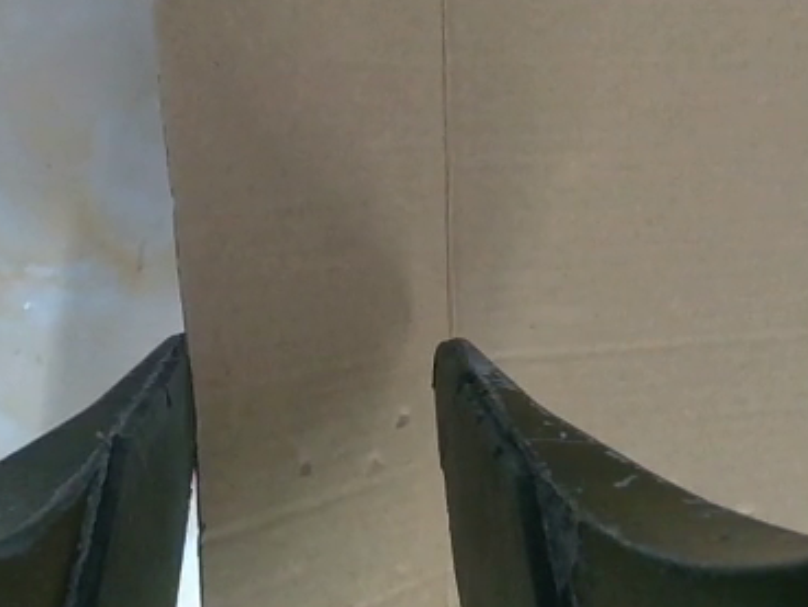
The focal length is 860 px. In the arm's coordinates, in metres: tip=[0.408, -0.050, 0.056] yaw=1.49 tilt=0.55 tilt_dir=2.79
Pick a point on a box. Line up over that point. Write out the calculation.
Box: pixel (649, 128)
Going straight down, the gripper lands at: (321, 344)
Offset right in the image ≈ 0.069 m
Offset up in the image ≈ 0.034 m
Image right, in the arm's axes = (cos(yaw), sin(yaw)) = (cos(1.49), sin(1.49)) = (0.081, 0.997)
Image up, in the arm's axes = (-sin(yaw), cos(yaw)) = (-0.997, 0.081)
Move = offset right * image right + offset up * image up = 0.069 * (0.081, 0.997) + 0.034 * (-0.997, 0.081) = (-0.028, 0.072) m
New position = tip + move = (0.408, -0.050) + (-0.028, 0.072) = (0.380, 0.022) m
Length of the move = sqrt((-0.028)^2 + 0.072^2) = 0.077 m
Lined up before moving (within 0.02 m)? 0.077 >= 0.02, so no
